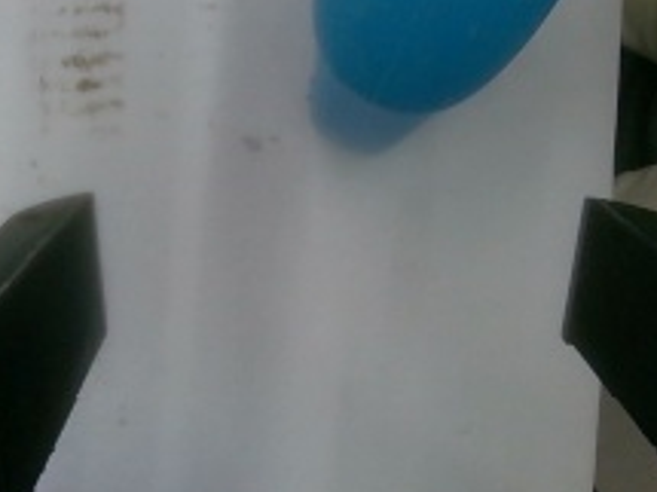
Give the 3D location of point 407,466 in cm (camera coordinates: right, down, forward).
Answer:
(3.6, 10.1, 31.6)

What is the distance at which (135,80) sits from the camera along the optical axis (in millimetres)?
291

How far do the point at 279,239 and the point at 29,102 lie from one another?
0.132 meters

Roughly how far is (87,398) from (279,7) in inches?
7.96

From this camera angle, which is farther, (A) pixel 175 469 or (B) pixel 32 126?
(A) pixel 175 469

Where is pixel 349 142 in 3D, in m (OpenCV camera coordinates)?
(0.009, -0.047, 0.299)

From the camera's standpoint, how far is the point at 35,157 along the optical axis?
29.3 centimetres

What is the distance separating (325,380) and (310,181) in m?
0.092

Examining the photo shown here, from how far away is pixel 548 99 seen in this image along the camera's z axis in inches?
11.86

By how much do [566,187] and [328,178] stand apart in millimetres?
107

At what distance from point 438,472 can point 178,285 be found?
0.484 ft

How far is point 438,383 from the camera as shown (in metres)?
0.312

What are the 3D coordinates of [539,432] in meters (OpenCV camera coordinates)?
(0.095, 0.085, 0.316)

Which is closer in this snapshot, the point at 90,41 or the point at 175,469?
the point at 90,41

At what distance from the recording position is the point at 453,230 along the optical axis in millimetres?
305

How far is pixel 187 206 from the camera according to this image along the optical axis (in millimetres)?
299

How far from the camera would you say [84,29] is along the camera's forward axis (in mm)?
288

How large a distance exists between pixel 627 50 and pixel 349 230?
310 mm

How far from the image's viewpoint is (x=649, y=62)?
1.709 feet

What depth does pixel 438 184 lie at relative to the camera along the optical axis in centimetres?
30.3
